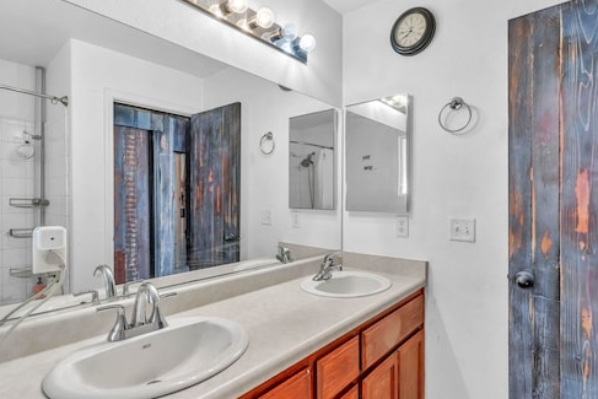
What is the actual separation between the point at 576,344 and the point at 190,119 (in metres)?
1.87

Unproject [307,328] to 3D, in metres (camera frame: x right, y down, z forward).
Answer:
(0.03, 0.44, 1.17)

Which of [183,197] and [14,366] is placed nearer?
[14,366]

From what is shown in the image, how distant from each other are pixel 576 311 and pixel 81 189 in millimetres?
1949

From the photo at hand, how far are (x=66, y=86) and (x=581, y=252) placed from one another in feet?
6.60

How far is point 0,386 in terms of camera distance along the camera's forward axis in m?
0.84

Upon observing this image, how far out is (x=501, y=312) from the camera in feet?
5.22

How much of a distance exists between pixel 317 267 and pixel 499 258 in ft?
3.15

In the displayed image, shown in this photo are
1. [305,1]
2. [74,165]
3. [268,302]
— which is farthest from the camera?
[305,1]

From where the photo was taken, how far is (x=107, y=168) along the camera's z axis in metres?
1.22

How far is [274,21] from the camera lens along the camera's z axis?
1731mm

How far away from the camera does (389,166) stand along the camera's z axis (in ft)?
6.41

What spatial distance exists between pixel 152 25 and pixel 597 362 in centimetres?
219

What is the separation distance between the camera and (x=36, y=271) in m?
1.04

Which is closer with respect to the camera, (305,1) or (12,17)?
(12,17)

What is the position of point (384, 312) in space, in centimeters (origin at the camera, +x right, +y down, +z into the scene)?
(39, 50, 151)

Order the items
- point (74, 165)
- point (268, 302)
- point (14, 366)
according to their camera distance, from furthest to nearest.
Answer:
point (268, 302) > point (74, 165) > point (14, 366)

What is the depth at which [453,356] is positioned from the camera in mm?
1746

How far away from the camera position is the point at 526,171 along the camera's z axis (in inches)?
59.0

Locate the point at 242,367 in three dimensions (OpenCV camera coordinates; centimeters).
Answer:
(-15, 44, 90)

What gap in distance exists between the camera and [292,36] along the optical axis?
1.78 m

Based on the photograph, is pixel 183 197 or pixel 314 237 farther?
pixel 314 237

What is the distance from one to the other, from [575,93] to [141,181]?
5.84ft
